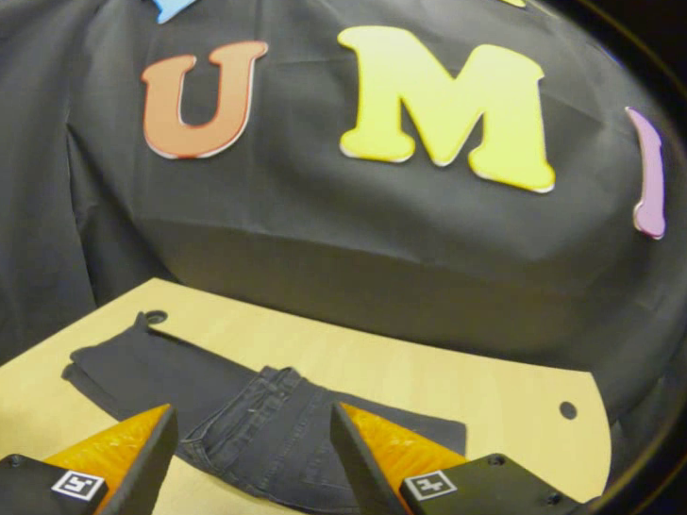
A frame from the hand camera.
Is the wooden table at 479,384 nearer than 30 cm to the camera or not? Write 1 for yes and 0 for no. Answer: 0
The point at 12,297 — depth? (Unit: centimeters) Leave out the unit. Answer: 45.0
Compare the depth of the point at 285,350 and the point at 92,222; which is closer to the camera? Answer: point at 285,350
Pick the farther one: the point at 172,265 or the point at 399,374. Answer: point at 172,265
